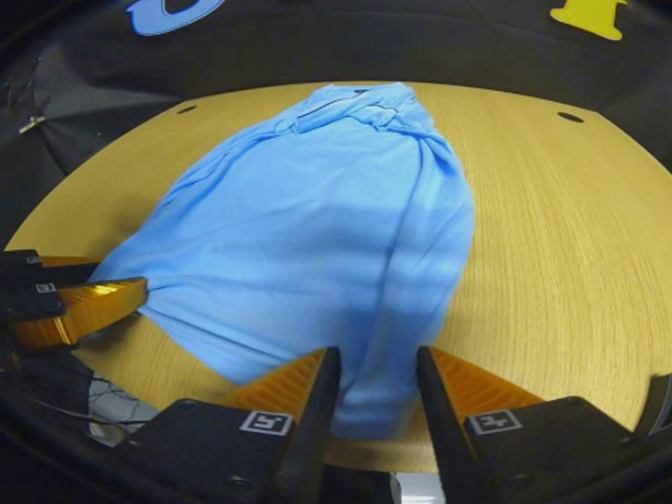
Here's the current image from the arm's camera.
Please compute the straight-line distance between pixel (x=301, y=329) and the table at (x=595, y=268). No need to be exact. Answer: 24 cm.
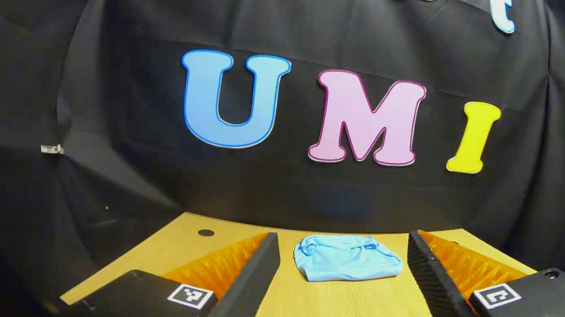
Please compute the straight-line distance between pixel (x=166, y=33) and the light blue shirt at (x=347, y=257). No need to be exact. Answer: 97 cm.
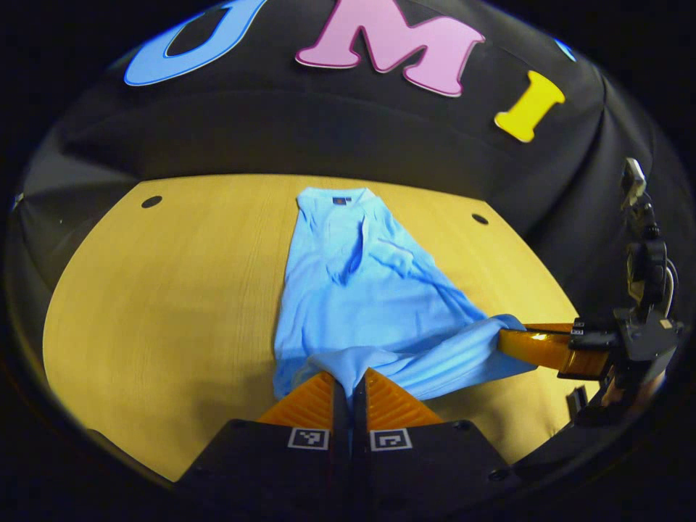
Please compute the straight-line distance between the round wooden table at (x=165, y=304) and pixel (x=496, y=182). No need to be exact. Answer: 87 cm.
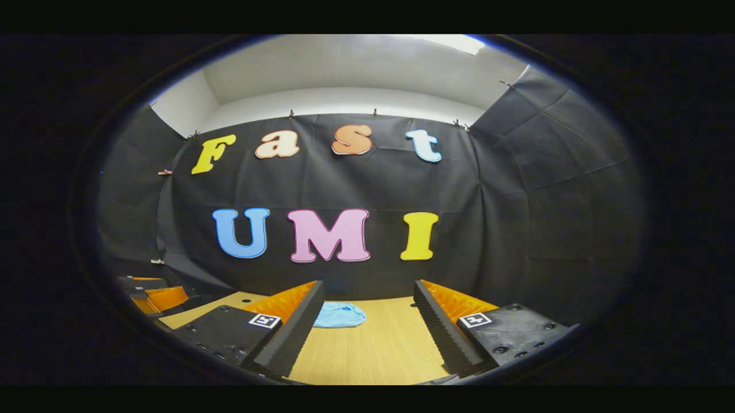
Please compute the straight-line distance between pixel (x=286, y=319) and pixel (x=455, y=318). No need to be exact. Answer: 10 cm.
